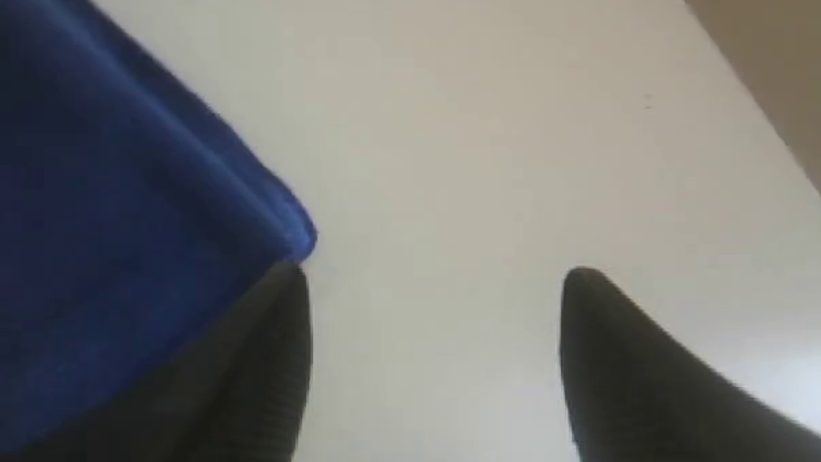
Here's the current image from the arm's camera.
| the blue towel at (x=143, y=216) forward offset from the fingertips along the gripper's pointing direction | 7.1 cm |
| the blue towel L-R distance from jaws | left by 8.2 cm |
